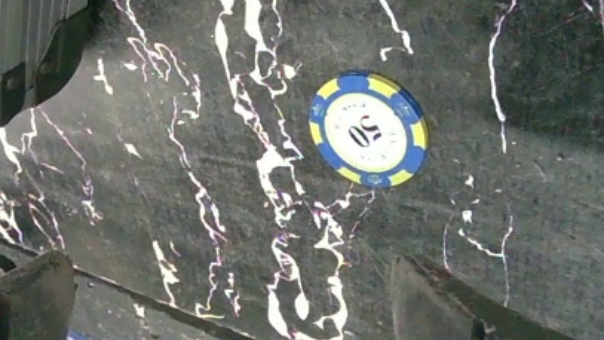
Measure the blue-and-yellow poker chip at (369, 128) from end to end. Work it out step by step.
Physical span ≈ 3.9 cm
Opposite edges: (325, 84), (413, 172)
Apparent span = √((413 − 325)² + (172 − 84)²) = 124 px
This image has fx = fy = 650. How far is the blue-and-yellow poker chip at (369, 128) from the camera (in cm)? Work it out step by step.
Distance from the camera = focal length × physical span / apparent span = 650 × 3.9 / 124 = 20.4 cm
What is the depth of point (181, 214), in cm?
28.7
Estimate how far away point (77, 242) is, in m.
0.36
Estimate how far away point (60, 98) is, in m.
0.29
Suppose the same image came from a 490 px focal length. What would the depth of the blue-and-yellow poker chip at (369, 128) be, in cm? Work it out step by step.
Distance from the camera = focal length × physical span / apparent span = 490 × 3.9 / 124 = 15.4 cm
